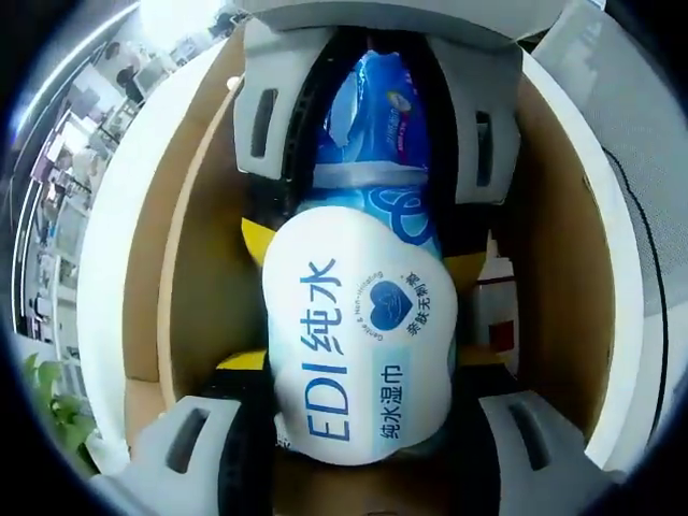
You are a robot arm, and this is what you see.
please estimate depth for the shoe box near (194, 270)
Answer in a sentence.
I'd estimate 71 mm.
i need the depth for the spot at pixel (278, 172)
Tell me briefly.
78 mm.
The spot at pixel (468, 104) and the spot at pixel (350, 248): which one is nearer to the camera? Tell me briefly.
the spot at pixel (468, 104)
